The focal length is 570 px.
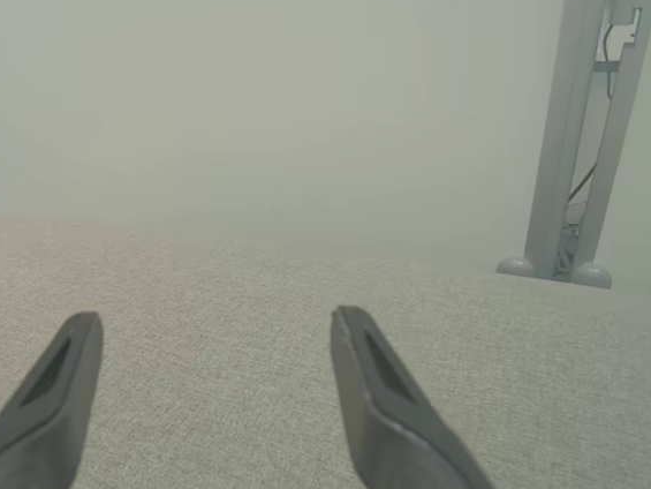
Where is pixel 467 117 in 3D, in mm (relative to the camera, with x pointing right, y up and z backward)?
(147, 136, -660)

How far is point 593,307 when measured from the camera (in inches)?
14.93

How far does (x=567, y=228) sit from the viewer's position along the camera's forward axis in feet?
2.259

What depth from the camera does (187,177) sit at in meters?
0.821

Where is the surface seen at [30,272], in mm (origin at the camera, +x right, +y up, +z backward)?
(-238, -22, -426)

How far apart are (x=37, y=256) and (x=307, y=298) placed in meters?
0.246

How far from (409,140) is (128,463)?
1.731 ft

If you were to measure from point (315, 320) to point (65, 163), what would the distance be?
2.331 ft

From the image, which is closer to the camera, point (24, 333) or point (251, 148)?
point (24, 333)

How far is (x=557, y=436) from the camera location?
26.9cm

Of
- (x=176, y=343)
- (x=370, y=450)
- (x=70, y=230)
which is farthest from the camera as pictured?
(x=70, y=230)

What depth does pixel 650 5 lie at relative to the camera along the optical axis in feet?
1.878

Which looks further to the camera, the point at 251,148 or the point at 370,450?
the point at 251,148

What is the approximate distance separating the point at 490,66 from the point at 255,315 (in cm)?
40.9

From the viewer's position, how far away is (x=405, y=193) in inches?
28.34

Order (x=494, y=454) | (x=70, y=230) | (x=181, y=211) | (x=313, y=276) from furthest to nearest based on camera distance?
1. (x=181, y=211)
2. (x=70, y=230)
3. (x=313, y=276)
4. (x=494, y=454)

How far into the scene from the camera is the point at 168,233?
50.1cm

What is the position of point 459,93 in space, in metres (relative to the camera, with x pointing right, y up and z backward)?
(0.137, 0.159, -0.653)

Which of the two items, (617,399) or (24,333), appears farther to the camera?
(24,333)

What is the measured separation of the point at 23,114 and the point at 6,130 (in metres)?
0.062

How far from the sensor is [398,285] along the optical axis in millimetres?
400

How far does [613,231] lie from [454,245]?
0.160 meters

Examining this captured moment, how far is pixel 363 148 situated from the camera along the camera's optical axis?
2.338 feet
